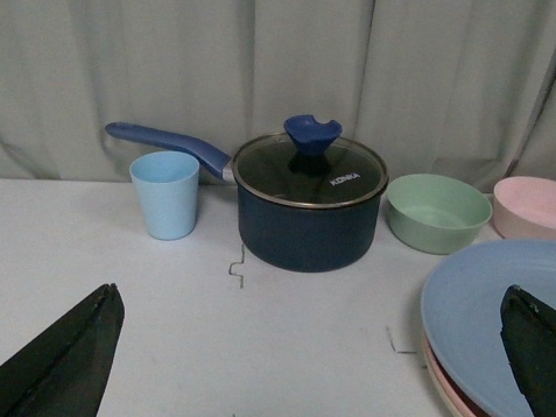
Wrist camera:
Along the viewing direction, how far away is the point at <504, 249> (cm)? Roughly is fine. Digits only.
48

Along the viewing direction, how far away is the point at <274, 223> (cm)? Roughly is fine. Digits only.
47

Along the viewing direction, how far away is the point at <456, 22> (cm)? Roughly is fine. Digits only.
50

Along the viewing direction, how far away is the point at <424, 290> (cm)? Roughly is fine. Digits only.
42

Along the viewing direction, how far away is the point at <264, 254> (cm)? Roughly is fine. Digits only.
51

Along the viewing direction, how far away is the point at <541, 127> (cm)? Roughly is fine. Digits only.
59

